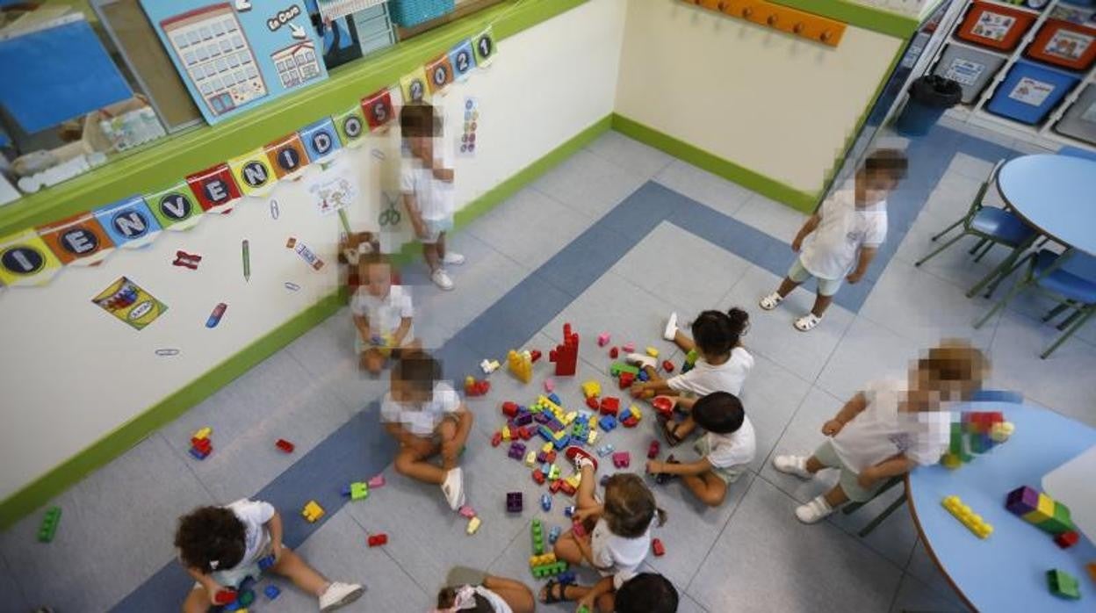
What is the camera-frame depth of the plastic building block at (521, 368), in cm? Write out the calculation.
Opposite edges: (522, 349), (522, 382)
Real span parallel to the image plane: about 18.3 cm
Span in the image = 382 - 349 = 33 px
Focal length: about 550 px
Distance from the camera = focal length * real span / span in the image = 550 * 18.3 / 33 = 305.0 cm
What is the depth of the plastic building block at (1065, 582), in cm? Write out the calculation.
Opposite edges: (1047, 584), (1079, 584)
Real span parallel to the image plane: about 10.1 cm
Span in the image = 1079 - 1047 = 32 px
Distance from the camera = focal length * real span / span in the image = 550 * 10.1 / 32 = 173.6 cm
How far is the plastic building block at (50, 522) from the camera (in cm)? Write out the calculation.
Opposite edges: (55, 506), (42, 542)
Real span parallel to the image plane: about 17.8 cm
Span in the image = sqrt((55 - 42)^2 + (542 - 506)^2) = 38 px
Distance from the camera = focal length * real span / span in the image = 550 * 17.8 / 38 = 257.6 cm
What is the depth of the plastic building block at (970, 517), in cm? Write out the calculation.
Opposite edges: (944, 496), (989, 536)
Real span parallel to the image plane: about 20.5 cm
Span in the image = sqrt((989 - 944)^2 + (536 - 496)^2) = 60 px
Distance from the camera = focal length * real span / span in the image = 550 * 20.5 / 60 = 187.9 cm
